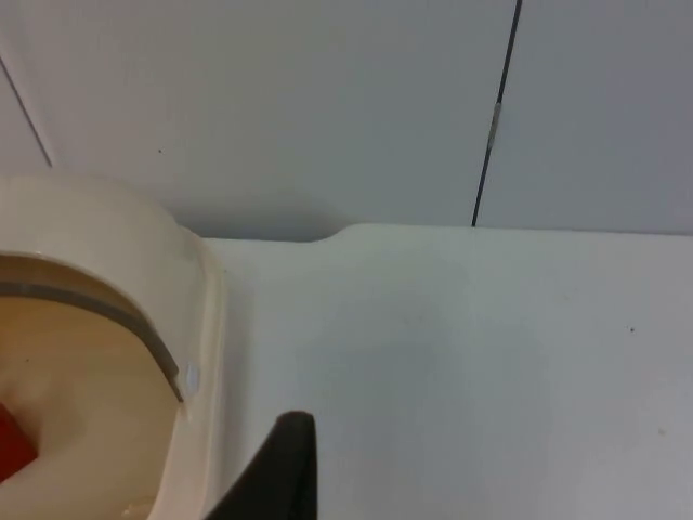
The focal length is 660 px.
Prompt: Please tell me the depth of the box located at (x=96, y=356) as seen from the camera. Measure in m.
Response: 0.517 m

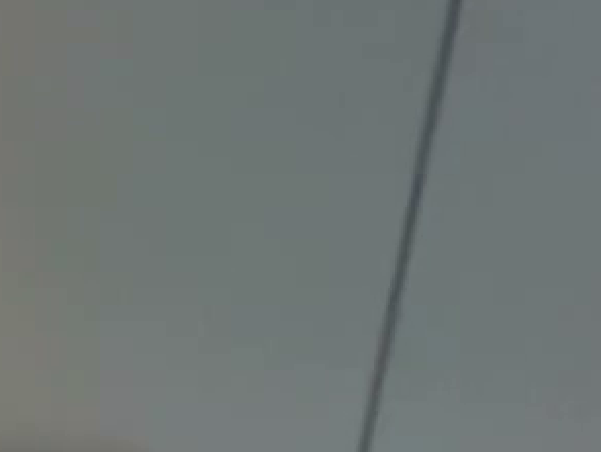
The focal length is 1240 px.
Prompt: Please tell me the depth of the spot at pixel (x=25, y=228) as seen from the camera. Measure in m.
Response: 0.680 m

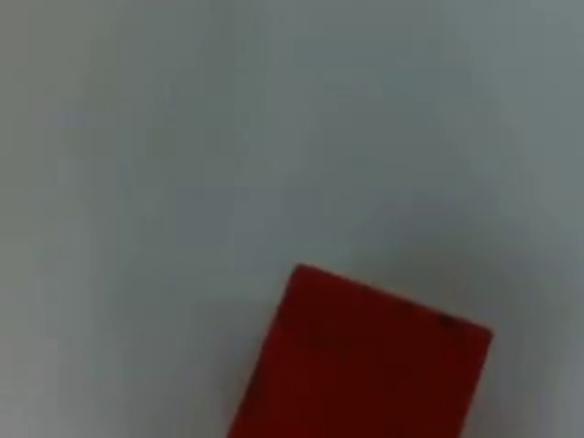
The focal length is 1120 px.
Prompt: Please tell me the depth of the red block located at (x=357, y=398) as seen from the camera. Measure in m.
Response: 0.252 m

